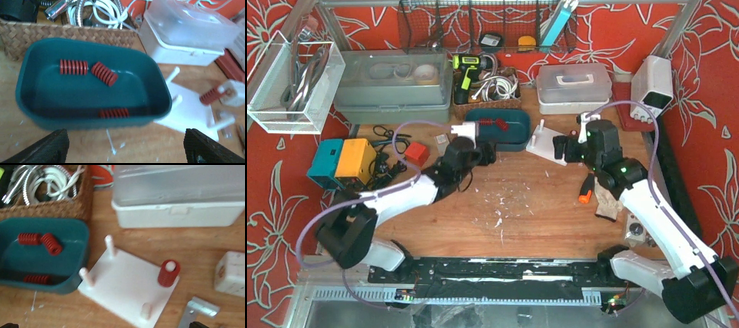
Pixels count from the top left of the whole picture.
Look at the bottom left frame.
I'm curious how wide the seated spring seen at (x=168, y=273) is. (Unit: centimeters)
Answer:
approximately 2.9 centimetres
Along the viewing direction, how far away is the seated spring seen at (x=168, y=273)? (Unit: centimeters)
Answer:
approximately 28.6 centimetres
